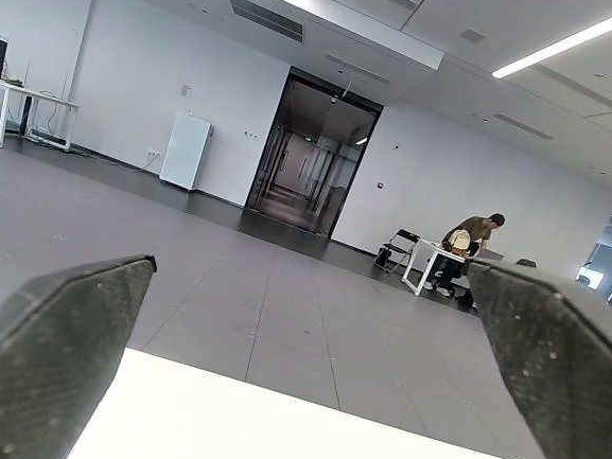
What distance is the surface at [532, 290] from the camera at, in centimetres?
6.5 centimetres

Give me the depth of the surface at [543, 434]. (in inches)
2.4 inches

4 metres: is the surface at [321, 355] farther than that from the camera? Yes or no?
no

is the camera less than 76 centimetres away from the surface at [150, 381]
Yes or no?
yes

